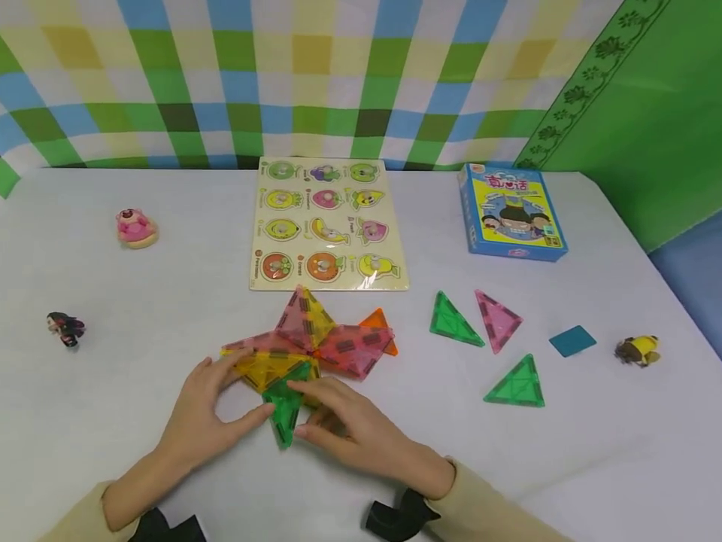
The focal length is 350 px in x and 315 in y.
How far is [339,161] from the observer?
630 mm

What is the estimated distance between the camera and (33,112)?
469 mm

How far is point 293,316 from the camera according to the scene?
42.5cm

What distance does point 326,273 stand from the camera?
1.633ft

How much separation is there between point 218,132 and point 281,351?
1.419ft

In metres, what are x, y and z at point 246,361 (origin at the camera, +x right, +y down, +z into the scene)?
(-0.129, 0.112, 0.384)

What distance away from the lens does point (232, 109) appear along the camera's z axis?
1.790 feet

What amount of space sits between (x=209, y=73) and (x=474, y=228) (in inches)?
18.24

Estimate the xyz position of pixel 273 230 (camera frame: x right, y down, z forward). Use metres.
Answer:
(-0.133, -0.068, 0.527)

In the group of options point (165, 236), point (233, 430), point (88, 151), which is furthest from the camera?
point (88, 151)

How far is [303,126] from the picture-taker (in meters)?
0.572

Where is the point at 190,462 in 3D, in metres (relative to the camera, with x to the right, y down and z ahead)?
(-0.156, 0.195, 0.306)

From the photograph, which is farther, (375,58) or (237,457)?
(375,58)

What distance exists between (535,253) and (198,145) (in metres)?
0.582

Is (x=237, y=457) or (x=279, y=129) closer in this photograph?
(x=237, y=457)

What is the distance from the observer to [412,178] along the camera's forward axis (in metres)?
0.644

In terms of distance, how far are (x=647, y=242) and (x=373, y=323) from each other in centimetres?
50.0

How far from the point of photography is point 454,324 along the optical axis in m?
0.488

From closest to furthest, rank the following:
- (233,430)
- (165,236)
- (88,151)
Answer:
(233,430), (165,236), (88,151)

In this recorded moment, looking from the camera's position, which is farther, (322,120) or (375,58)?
(322,120)

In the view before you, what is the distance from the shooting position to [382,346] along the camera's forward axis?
1.401 feet

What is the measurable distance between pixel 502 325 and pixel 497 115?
1.228ft

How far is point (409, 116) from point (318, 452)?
542 millimetres
